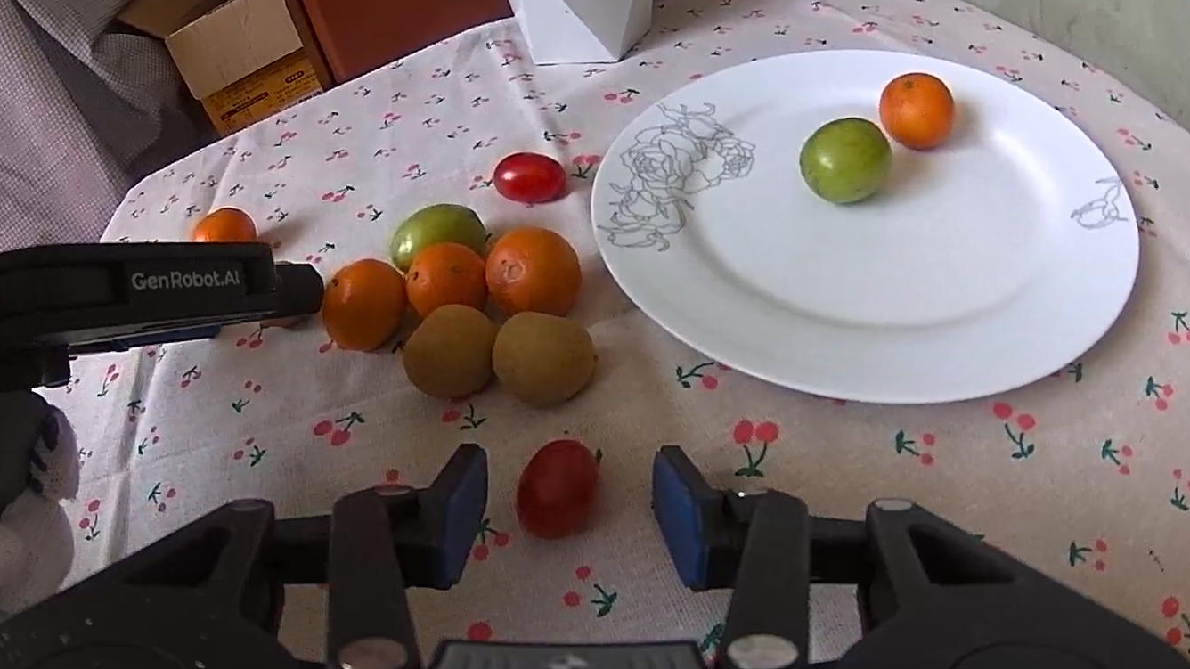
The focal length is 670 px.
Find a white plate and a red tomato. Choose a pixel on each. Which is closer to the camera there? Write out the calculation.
White plate: at (993, 258), depth ≈ 18.5 cm
Red tomato: at (563, 471), depth ≈ 16.0 cm
Depths: 16.0 < 18.5
Answer: red tomato
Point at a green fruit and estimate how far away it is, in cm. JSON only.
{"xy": [844, 162], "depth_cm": 20.4}
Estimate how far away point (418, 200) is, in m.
0.293
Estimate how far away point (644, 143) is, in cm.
26.1
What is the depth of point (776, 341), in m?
0.177
